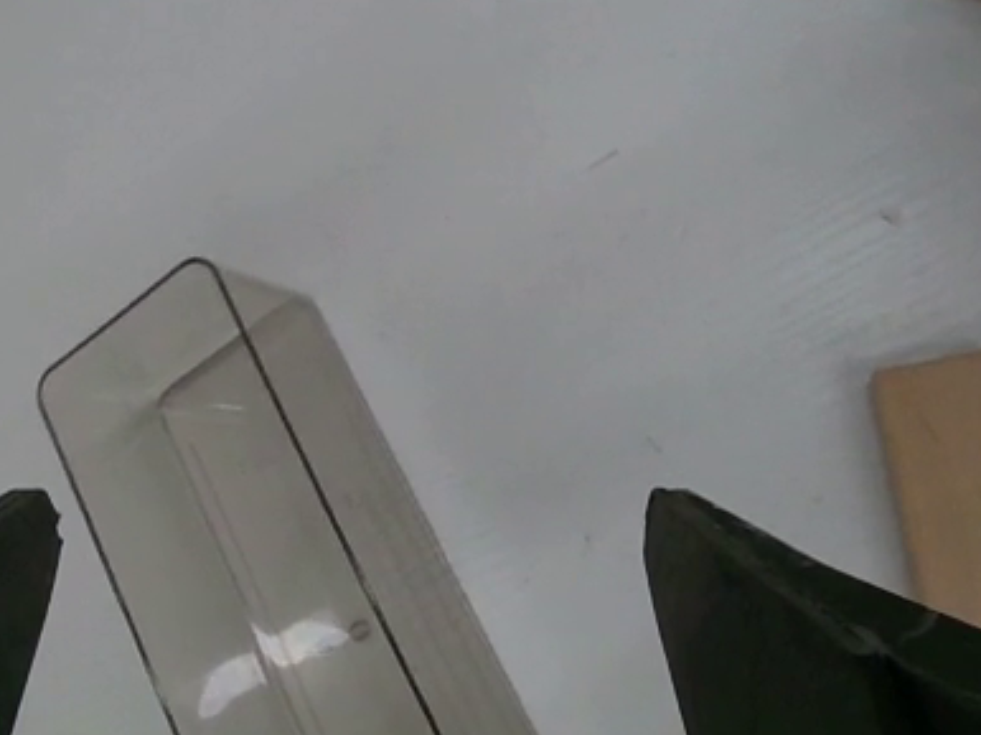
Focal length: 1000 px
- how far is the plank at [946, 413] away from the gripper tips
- about 17.6 centimeters
